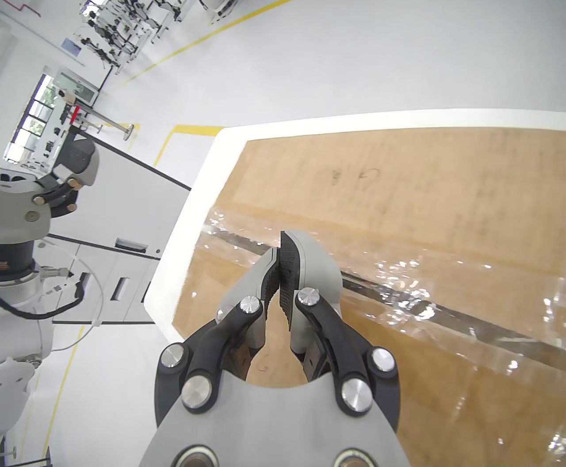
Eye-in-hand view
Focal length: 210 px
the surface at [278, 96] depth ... 1516 mm.
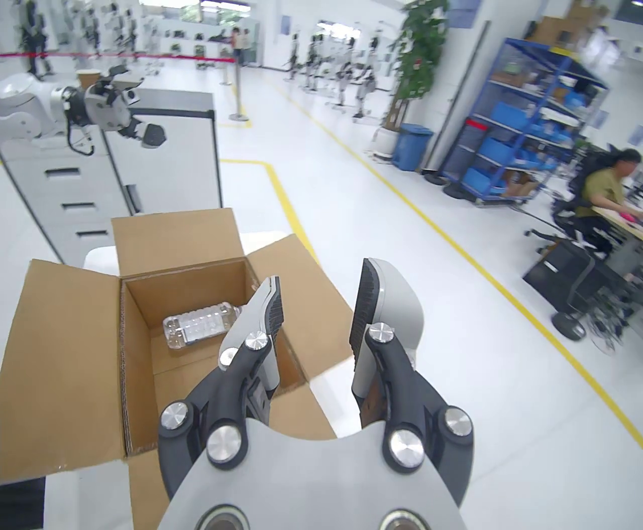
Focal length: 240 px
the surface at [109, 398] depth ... 298 mm.
